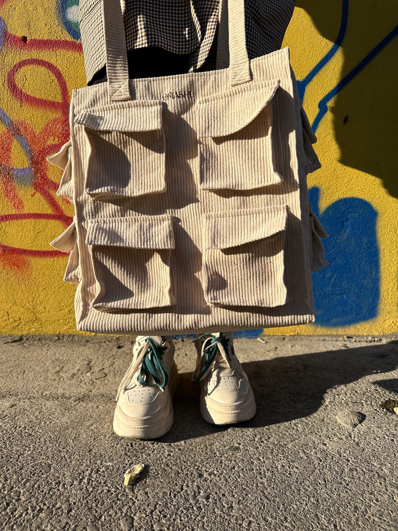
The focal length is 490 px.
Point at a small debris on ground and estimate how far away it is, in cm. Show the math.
Position in the image: (350, 418)
Opposite edges: (336, 418), (364, 418)
Span in pixels = 364 - 336 = 28 px
True span ≈ 5.1 cm
Depth = focal length · true span / span in pixels = 490 · 5.1 / 28 = 89.2 cm
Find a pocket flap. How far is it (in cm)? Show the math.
Position in the image: (131, 232)
Opposite edges: (87, 232), (173, 232)
Span in pixels = 173 - 87 = 86 px
True span ≈ 13.9 cm
Depth = focal length · true span / span in pixels = 490 · 13.9 / 86 = 79.2 cm
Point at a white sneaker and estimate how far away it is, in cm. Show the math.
Position in the image: (147, 390)
Opposite edges: (137, 437), (159, 335)
Span in pixels = √((159 - 137)² + (437 - 335)²) = 104 px
True span ≈ 18.3 cm
Depth = focal length · true span / span in pixels = 490 · 18.3 / 104 = 86.2 cm
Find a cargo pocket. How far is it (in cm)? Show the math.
Position in the image: (238, 138)
Opposite edges: (233, 188), (244, 85)
Span in pixels = √((244 - 233)² + (188 - 85)²) = 104 px
True span ≈ 16.7 cm
Depth = focal length · true span / span in pixels = 490 · 16.7 / 104 = 78.7 cm
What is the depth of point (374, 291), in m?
1.255
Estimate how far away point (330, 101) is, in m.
1.219
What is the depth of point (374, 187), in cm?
123.1
